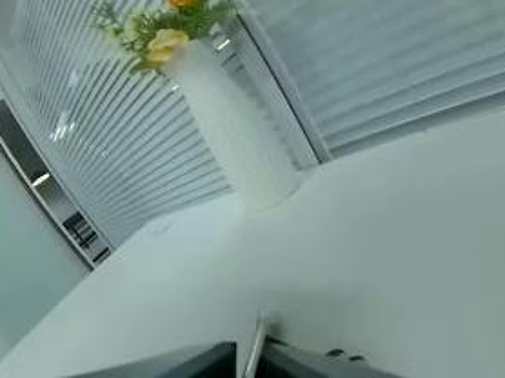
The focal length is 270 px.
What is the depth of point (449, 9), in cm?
22.4
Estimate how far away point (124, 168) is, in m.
0.75
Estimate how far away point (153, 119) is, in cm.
57.5
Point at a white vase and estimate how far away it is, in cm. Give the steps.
Pixel: (244, 142)
Opposite edges: (205, 140), (257, 109)
Size in pixels = √((257 − 205)² + (140 − 109)²) = 61 px
True size ≈ 8.1 cm
Distance from the camera = focal length × true size ÷ size in pixels = 270 × 8.1 ÷ 61 = 35.9 cm
